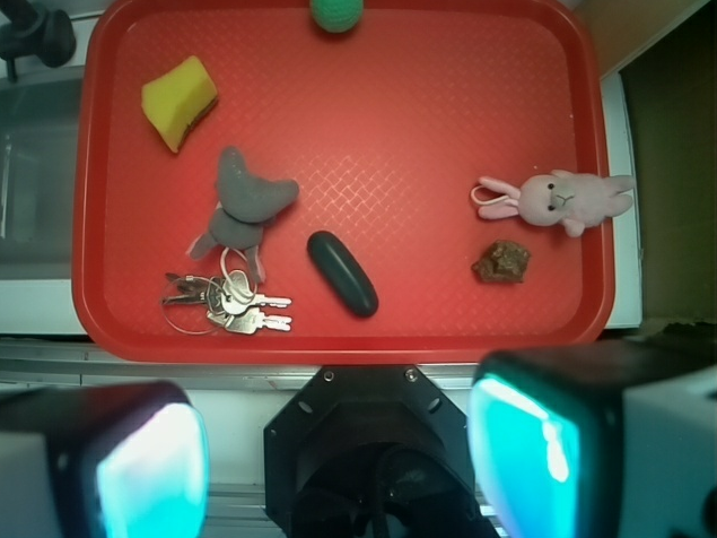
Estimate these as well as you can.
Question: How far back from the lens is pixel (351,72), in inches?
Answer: 11.6 in

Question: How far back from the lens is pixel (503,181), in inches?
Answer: 11.4 in

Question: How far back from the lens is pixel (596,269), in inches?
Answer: 11.7 in

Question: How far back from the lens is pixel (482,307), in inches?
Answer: 11.6 in

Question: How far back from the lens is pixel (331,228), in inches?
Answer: 11.3 in

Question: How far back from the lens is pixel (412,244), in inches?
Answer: 11.5 in

